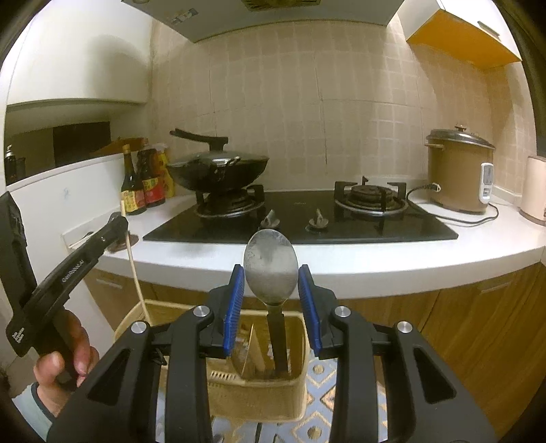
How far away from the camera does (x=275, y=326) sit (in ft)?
0.388

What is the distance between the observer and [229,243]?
15.94 inches

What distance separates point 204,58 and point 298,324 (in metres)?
1.030

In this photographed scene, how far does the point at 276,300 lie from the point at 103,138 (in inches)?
51.06

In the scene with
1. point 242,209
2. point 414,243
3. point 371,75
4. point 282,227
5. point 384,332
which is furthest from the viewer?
point 371,75

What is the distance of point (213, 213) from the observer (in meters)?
0.559

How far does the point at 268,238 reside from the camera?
127mm

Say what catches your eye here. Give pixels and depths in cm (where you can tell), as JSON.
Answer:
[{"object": "gas hob", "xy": [300, 221], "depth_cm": 47.0}, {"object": "brown rice cooker", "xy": [457, 173]}, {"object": "holder", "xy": [273, 395], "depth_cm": 12.1}, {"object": "metal spoon", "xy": [271, 269], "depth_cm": 11.9}, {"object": "white counter", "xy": [375, 273], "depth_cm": 27.3}]

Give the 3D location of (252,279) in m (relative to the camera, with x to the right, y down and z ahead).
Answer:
(-0.011, 0.034, 0.120)

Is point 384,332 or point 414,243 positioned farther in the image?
point 414,243

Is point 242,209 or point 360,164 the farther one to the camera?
point 360,164

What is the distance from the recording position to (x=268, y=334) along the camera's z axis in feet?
0.602

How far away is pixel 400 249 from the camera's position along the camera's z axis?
0.314 m

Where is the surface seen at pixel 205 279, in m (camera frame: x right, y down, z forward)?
(-0.110, 0.096, 0.328)

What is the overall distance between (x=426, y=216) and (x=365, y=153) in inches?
16.33

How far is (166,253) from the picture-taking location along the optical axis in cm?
38.0

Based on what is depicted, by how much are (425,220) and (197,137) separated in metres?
0.630

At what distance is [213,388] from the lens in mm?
127
